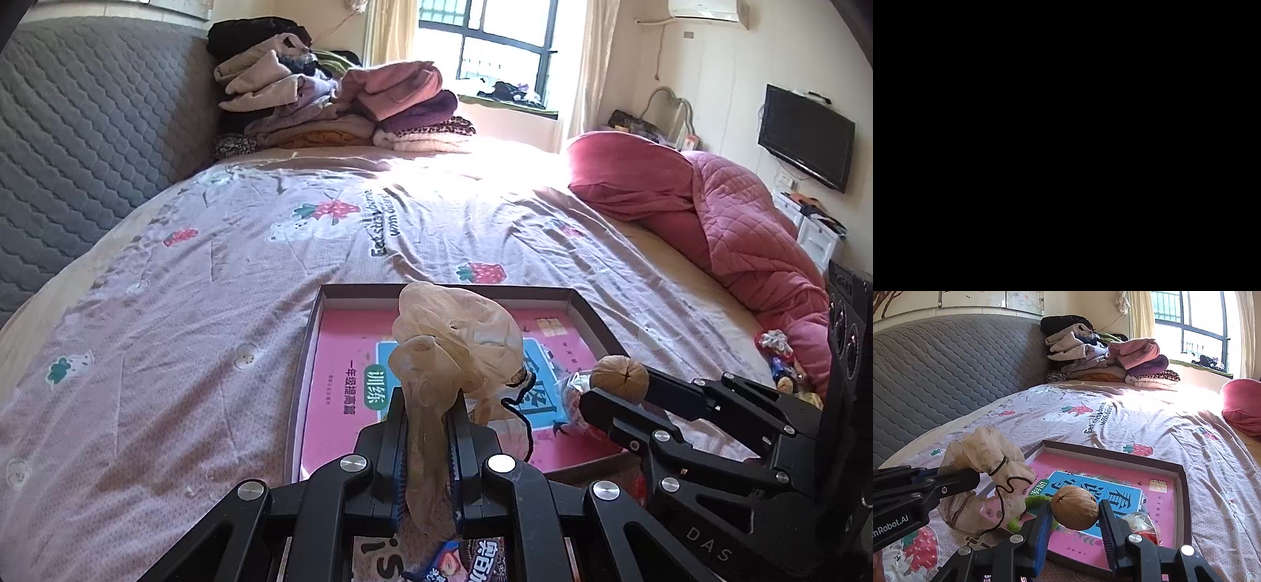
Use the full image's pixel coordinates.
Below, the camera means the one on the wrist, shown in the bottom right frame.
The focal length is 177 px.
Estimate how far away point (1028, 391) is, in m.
0.871
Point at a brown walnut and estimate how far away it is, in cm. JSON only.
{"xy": [1074, 507], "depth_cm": 10.2}
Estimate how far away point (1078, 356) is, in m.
1.089
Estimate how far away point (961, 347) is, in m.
0.605
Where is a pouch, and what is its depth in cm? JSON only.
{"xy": [986, 457], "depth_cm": 12.6}
